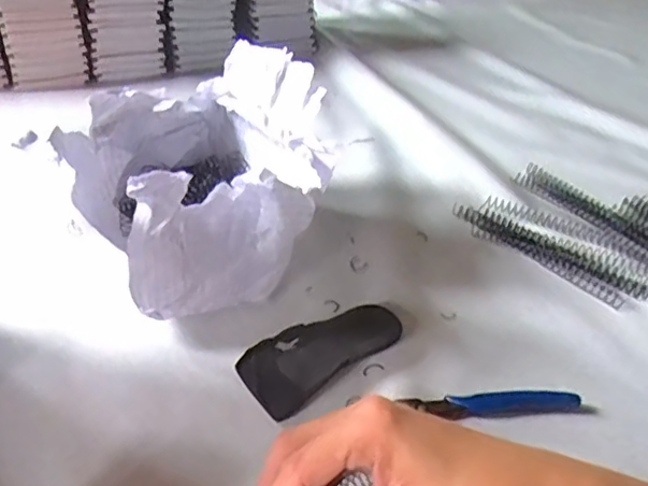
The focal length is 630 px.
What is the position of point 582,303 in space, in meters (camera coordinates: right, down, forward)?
(0.214, 0.050, 0.519)

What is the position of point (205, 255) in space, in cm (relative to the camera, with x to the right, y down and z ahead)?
(-8.3, 0.9, 43.8)

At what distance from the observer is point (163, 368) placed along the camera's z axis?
1.452 feet

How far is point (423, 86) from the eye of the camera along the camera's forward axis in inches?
32.52

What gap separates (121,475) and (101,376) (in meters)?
0.083

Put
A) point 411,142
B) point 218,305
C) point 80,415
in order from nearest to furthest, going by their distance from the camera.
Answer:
point 80,415 < point 218,305 < point 411,142

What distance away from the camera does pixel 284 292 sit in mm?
511

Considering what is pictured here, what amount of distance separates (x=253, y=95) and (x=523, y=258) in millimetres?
277

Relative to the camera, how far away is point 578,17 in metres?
1.059

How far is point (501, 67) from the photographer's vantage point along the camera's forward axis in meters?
0.865

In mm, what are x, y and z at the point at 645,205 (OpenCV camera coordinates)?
(320, -37, 623)

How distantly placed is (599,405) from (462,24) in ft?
2.407

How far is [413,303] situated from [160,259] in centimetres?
20.3

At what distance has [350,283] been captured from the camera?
521 millimetres

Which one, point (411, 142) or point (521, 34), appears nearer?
point (411, 142)

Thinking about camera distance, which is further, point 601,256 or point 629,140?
point 629,140

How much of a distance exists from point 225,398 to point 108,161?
0.796ft

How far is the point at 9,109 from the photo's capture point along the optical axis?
71.2 cm

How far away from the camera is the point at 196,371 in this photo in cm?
44.1

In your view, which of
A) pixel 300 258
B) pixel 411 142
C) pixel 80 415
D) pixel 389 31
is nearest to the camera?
pixel 80 415

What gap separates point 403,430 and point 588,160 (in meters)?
0.533

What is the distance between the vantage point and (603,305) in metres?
0.519

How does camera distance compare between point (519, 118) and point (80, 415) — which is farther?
point (519, 118)
